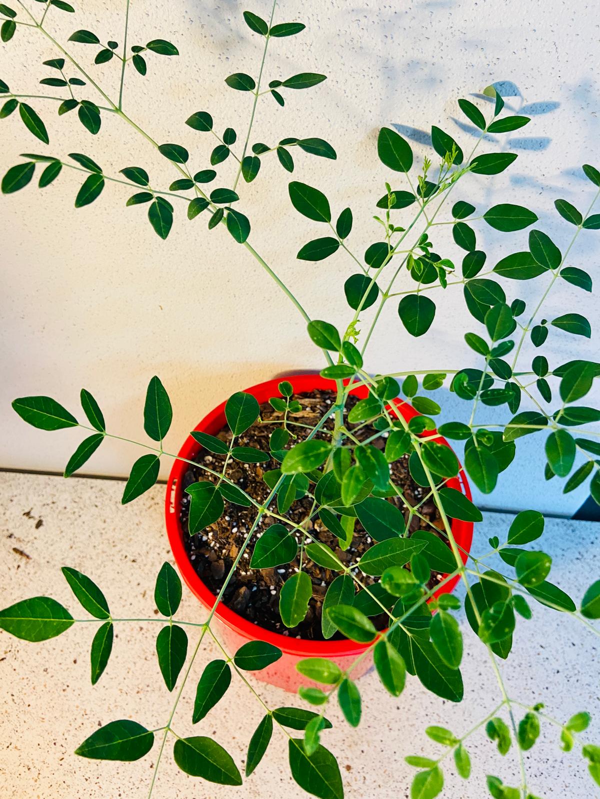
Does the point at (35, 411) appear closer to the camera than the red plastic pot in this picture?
Yep
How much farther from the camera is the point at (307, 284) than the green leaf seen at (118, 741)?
162 mm
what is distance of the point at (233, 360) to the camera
542 mm
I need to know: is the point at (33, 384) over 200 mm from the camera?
Yep
